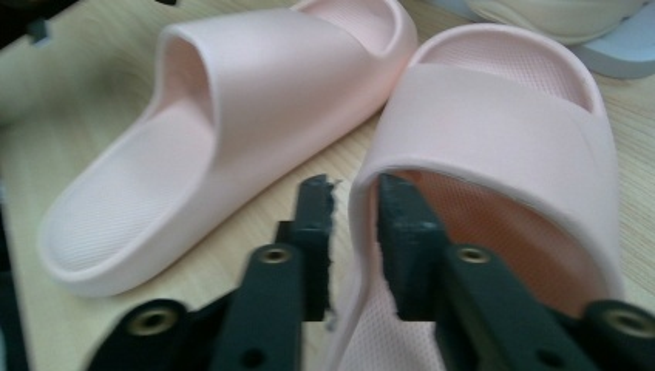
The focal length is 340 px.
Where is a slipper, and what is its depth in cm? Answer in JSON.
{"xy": [275, 76], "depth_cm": 16.1}
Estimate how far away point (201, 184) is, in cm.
17.2
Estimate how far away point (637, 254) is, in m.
0.14
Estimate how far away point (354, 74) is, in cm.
18.3
